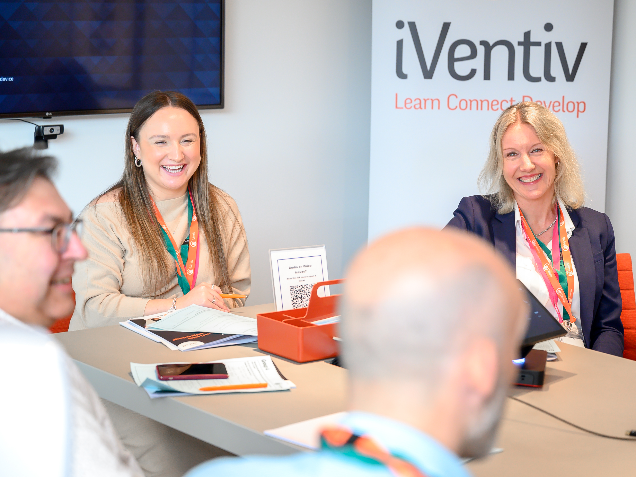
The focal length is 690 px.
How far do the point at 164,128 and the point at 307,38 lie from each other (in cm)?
207

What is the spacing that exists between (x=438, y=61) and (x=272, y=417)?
10.0 feet

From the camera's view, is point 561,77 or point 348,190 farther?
point 348,190

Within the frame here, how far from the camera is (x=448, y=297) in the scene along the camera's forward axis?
705 millimetres

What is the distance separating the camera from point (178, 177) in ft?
9.26

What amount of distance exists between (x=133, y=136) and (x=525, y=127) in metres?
1.64

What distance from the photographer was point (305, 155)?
4723 mm

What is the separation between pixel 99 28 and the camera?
11.8ft

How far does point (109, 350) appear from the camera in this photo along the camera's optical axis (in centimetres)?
204

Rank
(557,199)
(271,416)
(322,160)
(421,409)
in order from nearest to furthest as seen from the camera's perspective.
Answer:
(421,409) < (271,416) < (557,199) < (322,160)

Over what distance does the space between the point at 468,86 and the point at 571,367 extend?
2.51m

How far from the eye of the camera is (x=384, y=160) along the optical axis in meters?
4.31

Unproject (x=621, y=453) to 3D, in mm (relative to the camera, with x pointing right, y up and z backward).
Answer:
(624, -441, -1415)

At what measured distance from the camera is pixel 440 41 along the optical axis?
13.4 feet

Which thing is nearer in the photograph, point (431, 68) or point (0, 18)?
point (0, 18)

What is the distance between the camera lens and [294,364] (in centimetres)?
195

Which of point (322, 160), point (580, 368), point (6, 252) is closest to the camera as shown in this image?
point (6, 252)

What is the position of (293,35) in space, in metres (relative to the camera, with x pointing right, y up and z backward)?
(-0.16, 1.34, -4.57)

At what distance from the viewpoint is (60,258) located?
50.9 inches

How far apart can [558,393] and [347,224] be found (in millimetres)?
3255

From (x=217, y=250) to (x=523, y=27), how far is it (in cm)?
242

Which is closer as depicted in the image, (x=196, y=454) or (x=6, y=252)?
(x=6, y=252)

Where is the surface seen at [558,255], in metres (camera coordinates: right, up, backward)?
(0.96, -0.07, -2.76)
